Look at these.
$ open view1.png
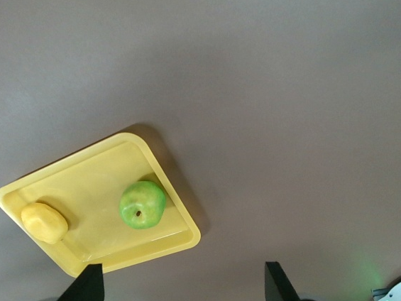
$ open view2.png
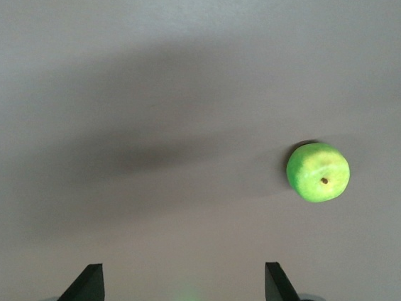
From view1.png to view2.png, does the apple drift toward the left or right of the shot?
right
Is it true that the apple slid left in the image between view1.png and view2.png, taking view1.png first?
no
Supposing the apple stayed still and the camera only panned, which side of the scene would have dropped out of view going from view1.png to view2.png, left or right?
right
